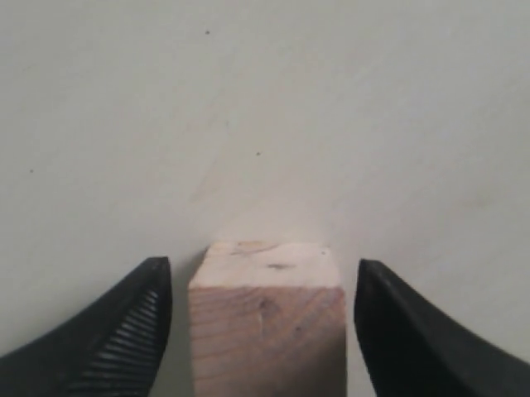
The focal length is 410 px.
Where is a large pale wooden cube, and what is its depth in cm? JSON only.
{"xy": [267, 313], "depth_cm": 9.8}
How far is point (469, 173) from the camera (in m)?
0.13
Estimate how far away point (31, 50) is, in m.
0.13
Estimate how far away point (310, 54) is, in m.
0.13
